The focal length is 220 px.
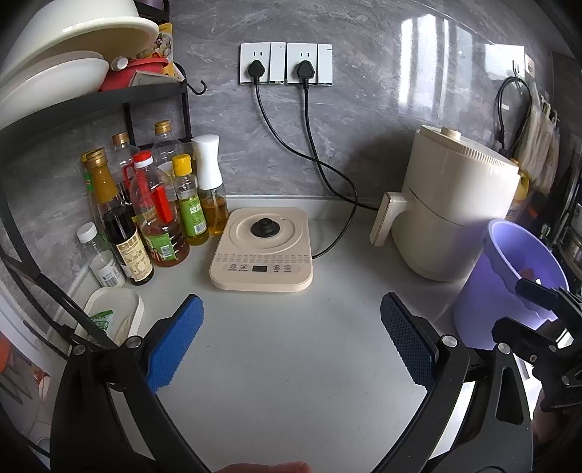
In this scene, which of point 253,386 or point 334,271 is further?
point 334,271

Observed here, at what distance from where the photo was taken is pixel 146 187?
11.85 inches

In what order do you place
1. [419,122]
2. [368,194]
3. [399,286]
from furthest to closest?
[368,194] > [419,122] > [399,286]

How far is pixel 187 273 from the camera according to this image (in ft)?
1.237

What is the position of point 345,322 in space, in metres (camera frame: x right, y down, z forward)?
(0.081, 0.132, 0.306)

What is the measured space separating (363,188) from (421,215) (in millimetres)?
183

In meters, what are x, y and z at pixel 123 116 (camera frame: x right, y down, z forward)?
(-0.377, -0.263, 0.348)

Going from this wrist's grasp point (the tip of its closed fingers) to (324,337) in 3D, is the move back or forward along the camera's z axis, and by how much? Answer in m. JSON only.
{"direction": "forward", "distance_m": 0.156}

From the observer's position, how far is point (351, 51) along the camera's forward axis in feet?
1.024

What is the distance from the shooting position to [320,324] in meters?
0.305

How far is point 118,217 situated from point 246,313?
25.4 cm

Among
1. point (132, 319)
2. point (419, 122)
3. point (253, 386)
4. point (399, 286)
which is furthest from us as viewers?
point (419, 122)

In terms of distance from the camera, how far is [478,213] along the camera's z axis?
10.09 inches

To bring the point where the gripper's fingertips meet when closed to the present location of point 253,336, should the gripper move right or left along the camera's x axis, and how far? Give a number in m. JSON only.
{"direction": "left", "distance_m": 0.051}

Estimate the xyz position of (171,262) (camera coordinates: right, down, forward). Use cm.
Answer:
(-22.5, 5.5, 38.1)

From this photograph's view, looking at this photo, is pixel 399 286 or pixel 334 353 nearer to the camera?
pixel 334 353

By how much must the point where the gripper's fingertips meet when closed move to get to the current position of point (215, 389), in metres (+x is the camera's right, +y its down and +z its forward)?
(-0.094, 0.159, 0.088)

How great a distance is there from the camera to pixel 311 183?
0.490m

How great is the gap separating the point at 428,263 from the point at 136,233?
51.0 centimetres

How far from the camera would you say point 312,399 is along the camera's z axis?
0.215 m

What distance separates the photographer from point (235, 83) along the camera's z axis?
35.4cm

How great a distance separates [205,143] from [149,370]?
38.0 centimetres

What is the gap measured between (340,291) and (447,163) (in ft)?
0.874

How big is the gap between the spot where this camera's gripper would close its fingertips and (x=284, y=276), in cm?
21.6

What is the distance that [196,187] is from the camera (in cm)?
39.4

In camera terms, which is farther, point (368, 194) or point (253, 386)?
point (368, 194)

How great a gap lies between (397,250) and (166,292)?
1.506 feet
